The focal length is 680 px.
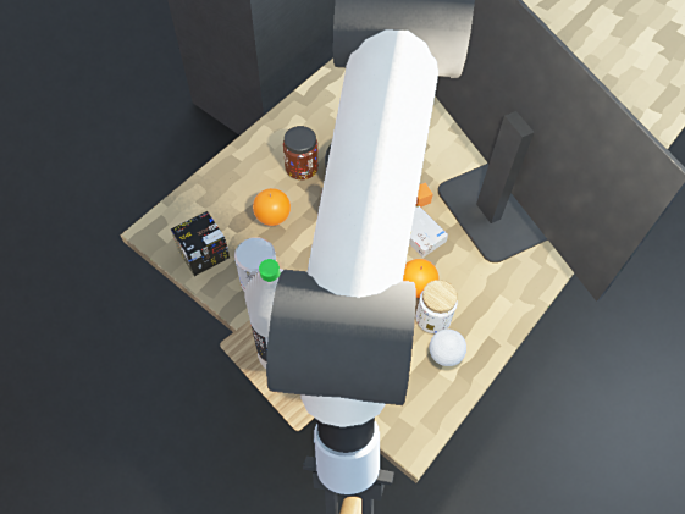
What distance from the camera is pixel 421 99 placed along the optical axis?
58.8 centimetres

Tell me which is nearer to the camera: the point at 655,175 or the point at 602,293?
the point at 655,175

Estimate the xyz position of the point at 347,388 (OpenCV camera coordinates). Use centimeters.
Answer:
(0.4, 10.9, 56.5)

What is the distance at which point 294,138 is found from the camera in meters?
1.394

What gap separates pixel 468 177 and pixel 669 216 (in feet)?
4.464

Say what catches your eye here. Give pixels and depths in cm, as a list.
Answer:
- jar (436, 307): 120.5 cm
- monitor (548, 147): 116.1 cm

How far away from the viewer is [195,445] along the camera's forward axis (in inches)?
79.62

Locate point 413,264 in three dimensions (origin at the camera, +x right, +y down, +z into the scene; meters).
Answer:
(0.134, 0.014, 1.287)

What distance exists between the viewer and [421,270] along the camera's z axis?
1.277 metres

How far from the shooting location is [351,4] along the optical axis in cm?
57.3

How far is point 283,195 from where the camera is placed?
137.0cm

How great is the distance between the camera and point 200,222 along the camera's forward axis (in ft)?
4.310

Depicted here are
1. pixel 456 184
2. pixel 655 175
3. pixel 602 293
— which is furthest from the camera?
pixel 456 184

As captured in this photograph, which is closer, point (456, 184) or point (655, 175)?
point (655, 175)

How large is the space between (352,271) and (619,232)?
26.49 inches

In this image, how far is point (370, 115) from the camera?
57.4 cm

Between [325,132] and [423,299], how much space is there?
0.511 meters

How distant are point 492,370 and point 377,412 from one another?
684 millimetres
